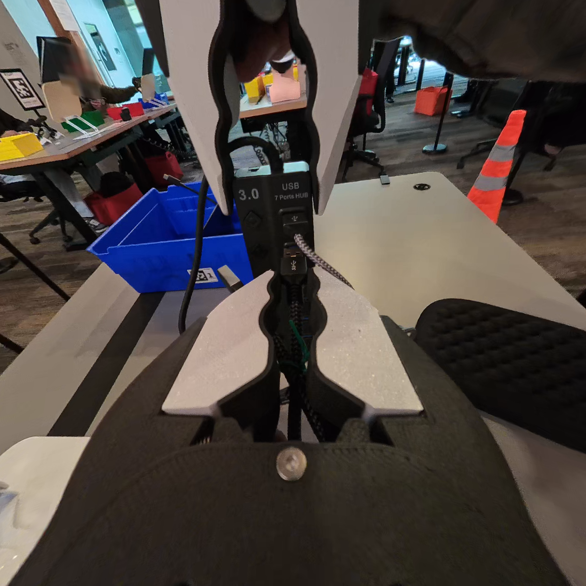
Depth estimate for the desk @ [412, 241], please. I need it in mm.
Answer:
Maybe 422 mm.
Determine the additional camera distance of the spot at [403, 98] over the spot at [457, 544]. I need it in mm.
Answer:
Roughly 4624 mm farther from the camera.
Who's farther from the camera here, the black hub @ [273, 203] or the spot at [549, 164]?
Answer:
It's the spot at [549, 164].
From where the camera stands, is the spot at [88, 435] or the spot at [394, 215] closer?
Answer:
Going with the spot at [88, 435].
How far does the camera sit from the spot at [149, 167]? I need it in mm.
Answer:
Depth: 2922 mm.
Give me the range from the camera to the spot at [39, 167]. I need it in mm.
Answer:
I'd estimate 1665 mm.
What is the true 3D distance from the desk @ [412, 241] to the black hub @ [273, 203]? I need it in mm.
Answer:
Roughly 357 mm in a straight line.
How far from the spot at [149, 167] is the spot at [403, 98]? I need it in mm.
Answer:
~4733 mm
